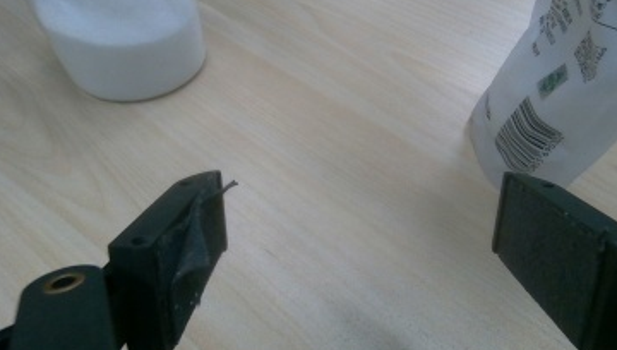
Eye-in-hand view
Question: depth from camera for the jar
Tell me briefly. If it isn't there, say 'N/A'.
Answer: Somewhere near 182 millimeters.

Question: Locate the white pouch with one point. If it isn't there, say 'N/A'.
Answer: (578,64)

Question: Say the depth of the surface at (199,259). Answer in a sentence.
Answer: It's roughly 80 millimeters from the lens.

